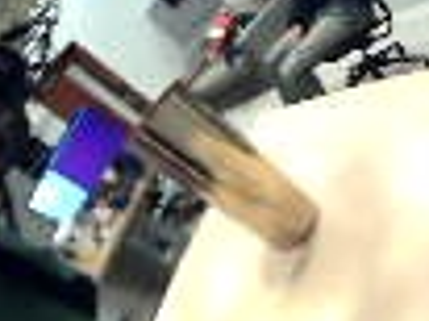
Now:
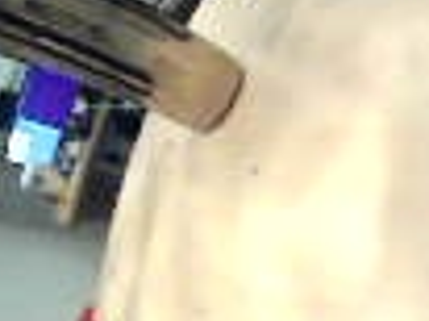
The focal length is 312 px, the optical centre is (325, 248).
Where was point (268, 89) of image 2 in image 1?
[338, 227]
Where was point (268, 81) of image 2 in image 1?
[338, 220]
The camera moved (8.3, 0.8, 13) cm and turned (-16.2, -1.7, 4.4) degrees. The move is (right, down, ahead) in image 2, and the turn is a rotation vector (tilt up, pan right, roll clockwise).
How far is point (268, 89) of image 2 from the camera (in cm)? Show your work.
Match in image 1: (338, 227)
Lens distortion: too large to triangulate
Depth ~ 26.5 cm
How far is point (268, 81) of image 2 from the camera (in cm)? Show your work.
Match in image 1: (338, 220)
Lens distortion: too large to triangulate
Depth ~ 26.9 cm
